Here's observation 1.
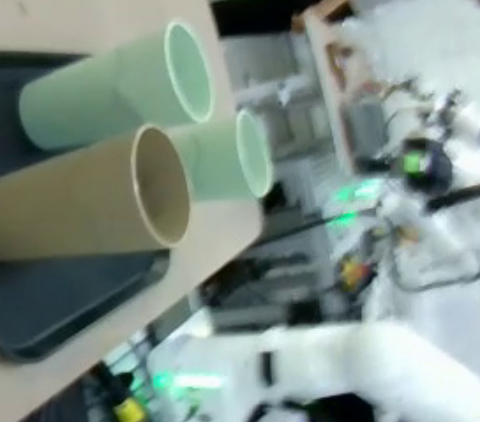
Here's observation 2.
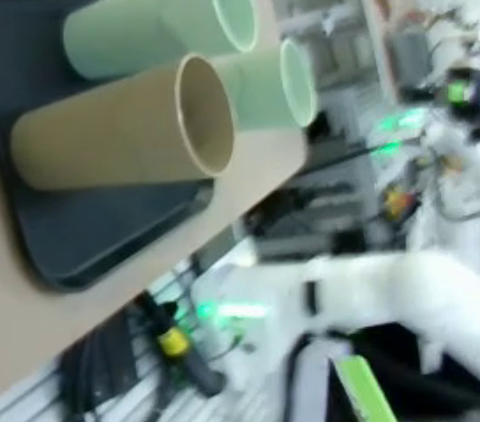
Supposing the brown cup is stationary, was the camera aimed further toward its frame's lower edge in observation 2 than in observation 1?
yes
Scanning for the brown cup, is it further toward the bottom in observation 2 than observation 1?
no
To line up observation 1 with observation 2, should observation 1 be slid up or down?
up
